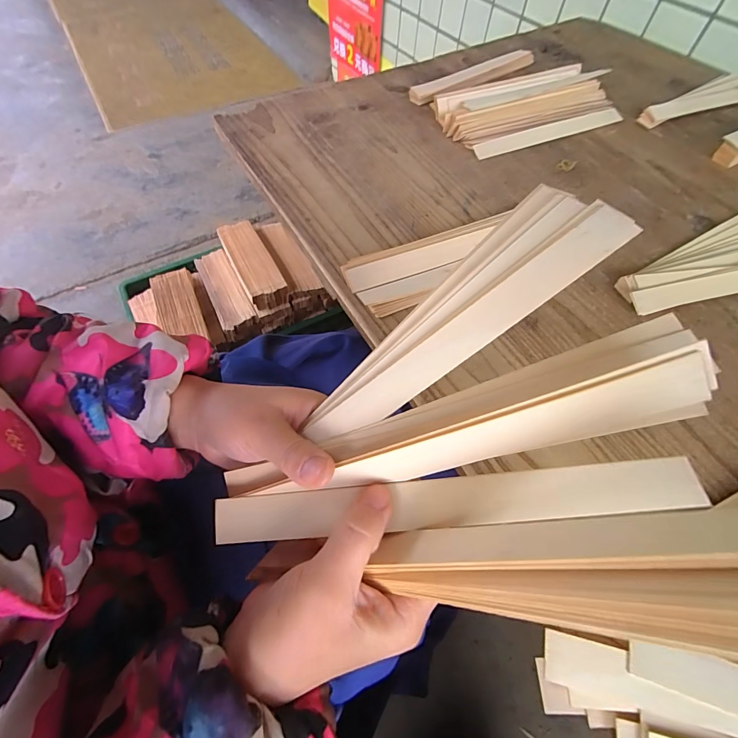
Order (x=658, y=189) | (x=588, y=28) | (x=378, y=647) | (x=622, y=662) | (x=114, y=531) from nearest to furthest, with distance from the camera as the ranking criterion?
(x=378, y=647), (x=622, y=662), (x=114, y=531), (x=658, y=189), (x=588, y=28)

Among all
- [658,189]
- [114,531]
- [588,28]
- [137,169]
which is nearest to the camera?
[114,531]

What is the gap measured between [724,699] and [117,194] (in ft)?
5.487

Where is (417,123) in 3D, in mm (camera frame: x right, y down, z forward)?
(69, -351, 532)

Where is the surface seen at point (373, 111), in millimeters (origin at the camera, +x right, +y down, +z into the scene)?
(7, -384, 554)

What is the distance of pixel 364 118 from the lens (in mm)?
545

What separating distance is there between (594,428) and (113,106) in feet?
7.200

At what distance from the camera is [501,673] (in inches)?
23.55

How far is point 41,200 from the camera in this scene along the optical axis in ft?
4.112

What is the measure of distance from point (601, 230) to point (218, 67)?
7.499 ft

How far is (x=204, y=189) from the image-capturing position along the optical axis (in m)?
1.272

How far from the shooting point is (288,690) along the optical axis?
0.161 m

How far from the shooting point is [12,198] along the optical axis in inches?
49.12

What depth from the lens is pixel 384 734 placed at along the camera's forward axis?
1.892 feet

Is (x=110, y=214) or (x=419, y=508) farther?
(x=110, y=214)

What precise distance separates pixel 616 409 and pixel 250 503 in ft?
0.627

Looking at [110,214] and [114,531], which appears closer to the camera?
[114,531]

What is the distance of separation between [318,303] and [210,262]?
0.901 feet

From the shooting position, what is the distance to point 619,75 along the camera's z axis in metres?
0.577

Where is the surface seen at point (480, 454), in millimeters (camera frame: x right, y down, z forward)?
(56, 43, 188)

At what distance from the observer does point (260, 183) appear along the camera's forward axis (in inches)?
18.70

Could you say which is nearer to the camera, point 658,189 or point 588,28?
point 658,189

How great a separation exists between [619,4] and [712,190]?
550 millimetres
